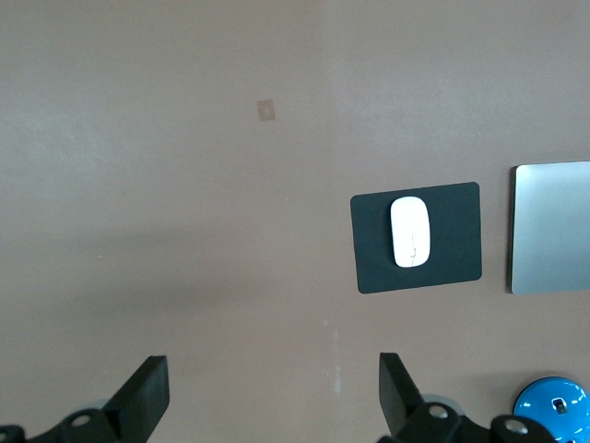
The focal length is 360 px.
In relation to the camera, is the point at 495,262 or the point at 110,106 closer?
the point at 110,106

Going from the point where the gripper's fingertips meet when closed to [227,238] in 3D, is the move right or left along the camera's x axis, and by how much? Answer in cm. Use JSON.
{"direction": "left", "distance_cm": 10.1}

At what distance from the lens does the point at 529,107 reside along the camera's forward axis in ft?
1.786

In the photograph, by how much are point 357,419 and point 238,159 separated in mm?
489

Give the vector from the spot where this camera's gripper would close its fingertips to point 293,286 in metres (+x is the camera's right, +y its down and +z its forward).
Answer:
(0.003, 0.037, 0.416)

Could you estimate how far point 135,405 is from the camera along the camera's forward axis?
121 mm

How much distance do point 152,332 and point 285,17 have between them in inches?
20.92

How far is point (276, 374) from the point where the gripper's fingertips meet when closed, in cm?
48.1

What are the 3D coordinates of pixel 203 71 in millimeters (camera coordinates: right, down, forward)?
(-139, -226, 523)

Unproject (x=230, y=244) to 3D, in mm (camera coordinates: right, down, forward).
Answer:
(-106, 29, 566)

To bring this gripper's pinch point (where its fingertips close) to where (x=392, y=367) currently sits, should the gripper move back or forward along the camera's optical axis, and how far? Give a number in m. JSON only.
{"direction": "back", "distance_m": 0.032}

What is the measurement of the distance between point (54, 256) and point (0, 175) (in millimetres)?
143

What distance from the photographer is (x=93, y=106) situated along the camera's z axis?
52.7 cm

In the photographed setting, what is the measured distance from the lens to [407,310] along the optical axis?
593 millimetres

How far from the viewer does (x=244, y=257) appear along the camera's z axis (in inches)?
22.47

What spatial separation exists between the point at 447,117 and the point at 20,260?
70.4 centimetres

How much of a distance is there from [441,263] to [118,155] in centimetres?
53.5

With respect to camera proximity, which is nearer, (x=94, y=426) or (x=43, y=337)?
(x=94, y=426)

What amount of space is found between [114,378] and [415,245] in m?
0.545

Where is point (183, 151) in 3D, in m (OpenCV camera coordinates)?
(-0.173, -0.112, 0.541)

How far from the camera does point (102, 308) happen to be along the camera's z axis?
0.578m

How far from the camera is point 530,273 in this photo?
583 mm

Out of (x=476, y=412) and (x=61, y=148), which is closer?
(x=61, y=148)

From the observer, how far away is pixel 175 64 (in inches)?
20.49

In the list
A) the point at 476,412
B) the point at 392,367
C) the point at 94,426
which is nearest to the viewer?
the point at 94,426

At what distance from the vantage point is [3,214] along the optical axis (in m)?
0.549

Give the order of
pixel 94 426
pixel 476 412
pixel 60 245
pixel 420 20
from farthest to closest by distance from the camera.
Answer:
pixel 476 412
pixel 60 245
pixel 420 20
pixel 94 426
